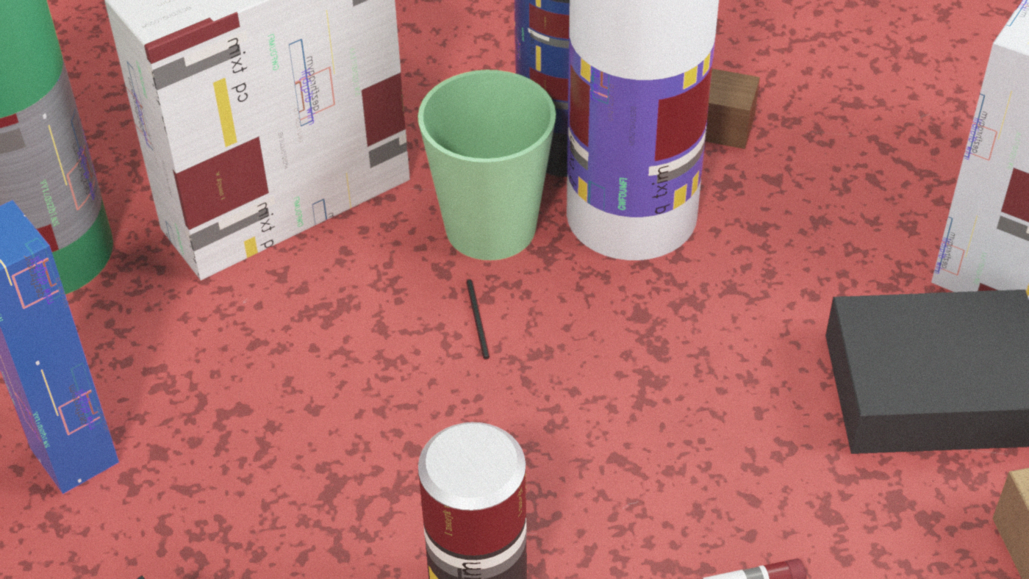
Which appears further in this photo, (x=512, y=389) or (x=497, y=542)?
(x=512, y=389)

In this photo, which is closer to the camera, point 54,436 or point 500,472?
point 500,472

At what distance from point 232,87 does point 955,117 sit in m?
0.516

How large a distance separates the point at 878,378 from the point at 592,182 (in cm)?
21.9

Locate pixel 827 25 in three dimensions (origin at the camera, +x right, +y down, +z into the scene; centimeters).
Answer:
(23.6, -19.9, 124.5)

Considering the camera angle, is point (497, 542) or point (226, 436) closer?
point (497, 542)

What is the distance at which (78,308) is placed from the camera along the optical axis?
106.4cm

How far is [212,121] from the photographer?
997mm

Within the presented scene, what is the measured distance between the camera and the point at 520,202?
1.047 meters

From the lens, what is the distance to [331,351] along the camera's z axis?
3.402 ft

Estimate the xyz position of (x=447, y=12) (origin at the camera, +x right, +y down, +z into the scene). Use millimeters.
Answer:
(-51, -211, 1261)

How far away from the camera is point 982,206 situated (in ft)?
3.291

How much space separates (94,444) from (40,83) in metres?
0.212

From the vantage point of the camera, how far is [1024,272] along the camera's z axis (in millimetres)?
1019

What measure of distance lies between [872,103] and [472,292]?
1.106 ft

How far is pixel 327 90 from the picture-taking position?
1.038 m

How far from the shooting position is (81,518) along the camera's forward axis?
3.133ft
